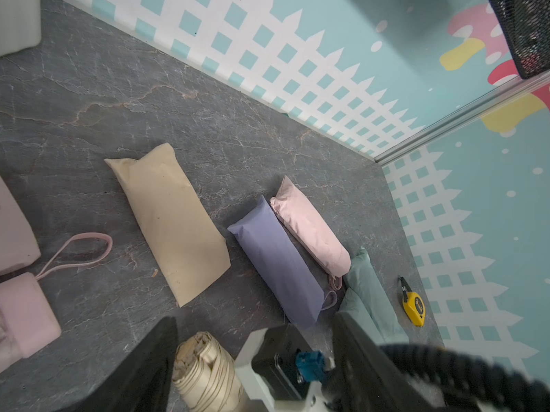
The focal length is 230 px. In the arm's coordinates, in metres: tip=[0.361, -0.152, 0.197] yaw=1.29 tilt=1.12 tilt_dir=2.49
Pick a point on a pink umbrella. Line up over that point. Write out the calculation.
Pink umbrella: at (17, 315)
Going straight down, the gripper lands at: (141, 338)
Gap right in the image ≈ -0.093 m
Gap up in the image ≈ 0.012 m
Image right, in the arm's axes = (cos(yaw), sin(yaw)) = (cos(1.29), sin(1.29)) = (0.277, 0.961)
Image up, in the arm's axes = (-sin(yaw), cos(yaw)) = (-0.961, 0.277)
Move = gap right × image right + gap up × image up = -0.093 × (0.277, 0.961) + 0.012 × (-0.961, 0.277) = (-0.037, -0.086) m
Goal = tip + move = (0.361, -0.152) + (-0.037, -0.086) = (0.324, -0.238) m
Length of the move = √((-0.037)² + (-0.086)²) = 0.094 m
Lined up to begin with (within 0.02 m)? 0.094 ≥ 0.02, so no
